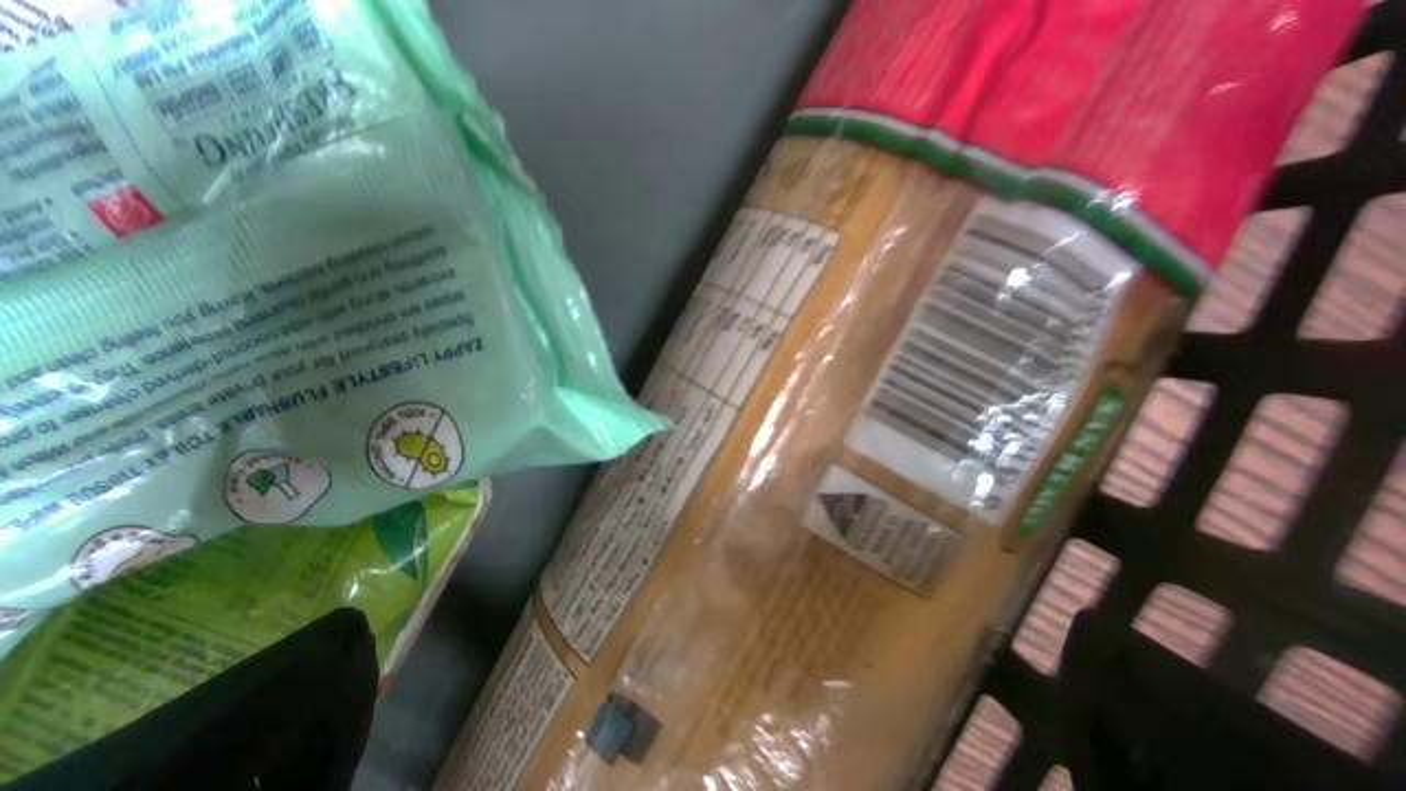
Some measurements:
- In a frame centered on the teal packet near 374,315 with image x pointing right, is the x coordinate of the barcode positive or negative?
- Positive
- Packing a shelf left to right in the order shown in the photo, does the barcode go in before or after the teal packet near 374,315?
- After
- Would the green packet near 159,629 have to move rightward in the picture to reach its centre?
- Yes
